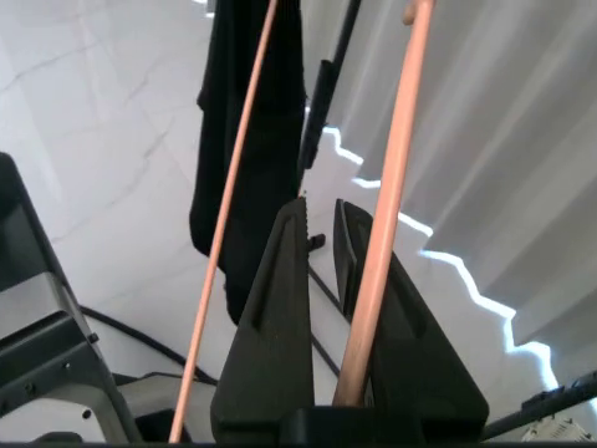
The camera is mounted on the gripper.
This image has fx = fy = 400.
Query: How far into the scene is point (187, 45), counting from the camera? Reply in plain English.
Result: From the lens, point (187, 45) is about 82.6 in away.
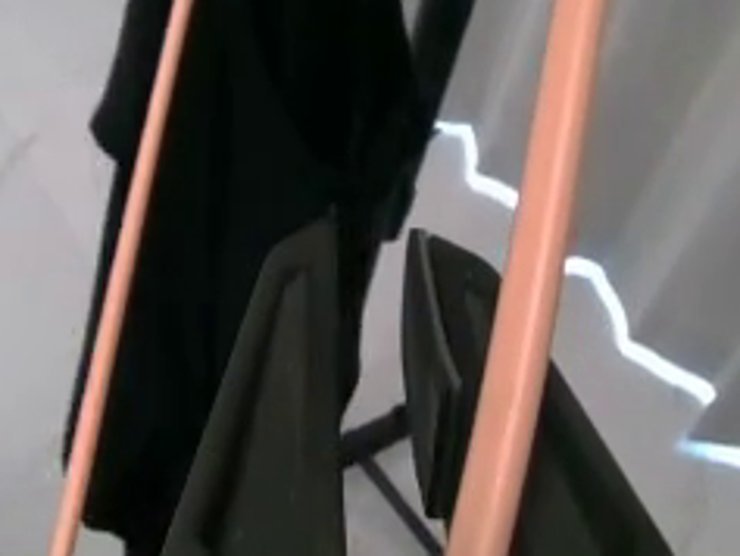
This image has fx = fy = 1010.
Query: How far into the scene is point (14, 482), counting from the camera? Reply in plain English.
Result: From the lens, point (14, 482) is about 49.0 in away.
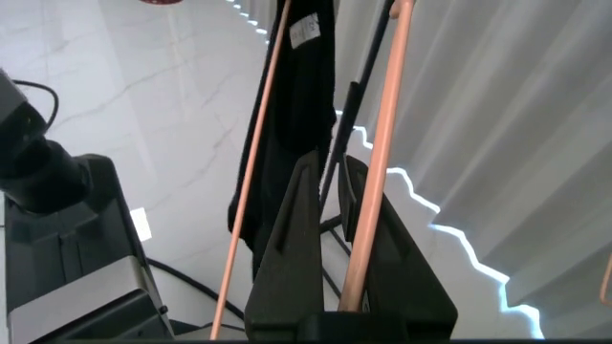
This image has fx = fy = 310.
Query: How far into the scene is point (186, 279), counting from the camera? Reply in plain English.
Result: From the lens, point (186, 279) is about 44.7 in away.
